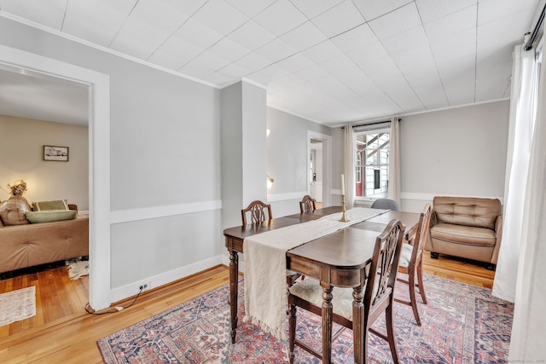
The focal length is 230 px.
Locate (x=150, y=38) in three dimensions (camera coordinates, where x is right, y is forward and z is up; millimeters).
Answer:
(-1074, 2043, 1257)

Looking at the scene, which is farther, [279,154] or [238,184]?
[279,154]

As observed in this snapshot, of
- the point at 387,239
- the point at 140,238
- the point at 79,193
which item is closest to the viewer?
the point at 387,239

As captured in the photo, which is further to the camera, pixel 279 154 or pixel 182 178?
pixel 279 154

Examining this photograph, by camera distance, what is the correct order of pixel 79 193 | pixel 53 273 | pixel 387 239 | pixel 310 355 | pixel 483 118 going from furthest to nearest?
pixel 79 193 > pixel 483 118 > pixel 53 273 > pixel 310 355 > pixel 387 239

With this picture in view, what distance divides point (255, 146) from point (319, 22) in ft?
5.15

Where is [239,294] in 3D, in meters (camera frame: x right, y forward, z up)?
(-0.35, 2.42, -1.17)

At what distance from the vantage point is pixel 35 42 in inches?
72.3

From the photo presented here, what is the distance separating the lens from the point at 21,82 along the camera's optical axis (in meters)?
2.89

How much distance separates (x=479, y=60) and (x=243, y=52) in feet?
7.91

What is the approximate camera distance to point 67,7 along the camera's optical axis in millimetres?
1646

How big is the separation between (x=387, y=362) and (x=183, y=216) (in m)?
2.37

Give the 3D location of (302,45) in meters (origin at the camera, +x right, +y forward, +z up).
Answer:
(0.27, 2.15, 1.26)

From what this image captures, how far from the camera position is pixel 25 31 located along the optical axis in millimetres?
1791

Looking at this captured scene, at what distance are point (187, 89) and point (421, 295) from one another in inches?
132

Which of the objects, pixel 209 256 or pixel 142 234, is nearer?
pixel 142 234

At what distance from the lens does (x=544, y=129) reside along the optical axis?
37.6 inches

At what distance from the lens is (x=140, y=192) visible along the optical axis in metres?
2.45

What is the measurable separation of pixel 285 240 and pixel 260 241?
0.55 feet

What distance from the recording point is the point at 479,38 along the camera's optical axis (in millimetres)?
2004

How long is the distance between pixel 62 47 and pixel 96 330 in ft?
7.71

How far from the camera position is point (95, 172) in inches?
84.1

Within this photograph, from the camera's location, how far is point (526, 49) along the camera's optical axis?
1.99 m
